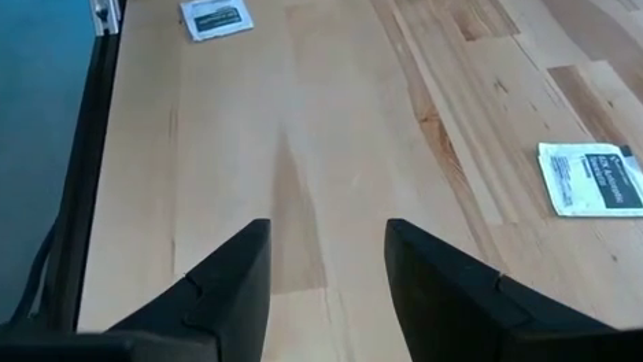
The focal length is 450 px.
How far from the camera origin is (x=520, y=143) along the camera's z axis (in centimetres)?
28.4

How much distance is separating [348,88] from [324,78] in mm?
20

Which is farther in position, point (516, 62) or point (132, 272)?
point (516, 62)

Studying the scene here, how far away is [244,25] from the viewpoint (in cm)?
35.2

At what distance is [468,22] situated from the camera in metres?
0.35

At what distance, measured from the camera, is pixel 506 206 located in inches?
10.23

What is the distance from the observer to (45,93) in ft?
1.04

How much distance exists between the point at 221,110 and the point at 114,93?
0.09m

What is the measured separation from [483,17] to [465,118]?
0.362 feet

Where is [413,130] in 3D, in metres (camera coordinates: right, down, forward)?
(0.059, -0.033, 0.291)

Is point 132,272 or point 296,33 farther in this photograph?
point 296,33

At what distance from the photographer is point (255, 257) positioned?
83 mm

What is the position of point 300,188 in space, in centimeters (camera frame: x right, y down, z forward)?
(-1.3, 0.4, 26.8)

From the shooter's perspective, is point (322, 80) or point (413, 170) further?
point (322, 80)

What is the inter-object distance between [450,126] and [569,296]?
0.387 feet

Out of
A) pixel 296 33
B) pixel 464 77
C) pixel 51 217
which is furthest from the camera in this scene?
pixel 296 33

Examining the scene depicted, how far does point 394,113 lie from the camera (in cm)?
30.0

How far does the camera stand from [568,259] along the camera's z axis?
241mm

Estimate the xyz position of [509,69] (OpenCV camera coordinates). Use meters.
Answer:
(0.133, -0.080, 0.320)

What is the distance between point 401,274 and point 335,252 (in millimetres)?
152

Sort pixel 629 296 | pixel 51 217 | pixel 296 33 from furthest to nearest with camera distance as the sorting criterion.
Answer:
pixel 296 33
pixel 51 217
pixel 629 296

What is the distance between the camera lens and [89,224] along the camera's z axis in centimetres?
25.7

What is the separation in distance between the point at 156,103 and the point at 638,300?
30.6cm
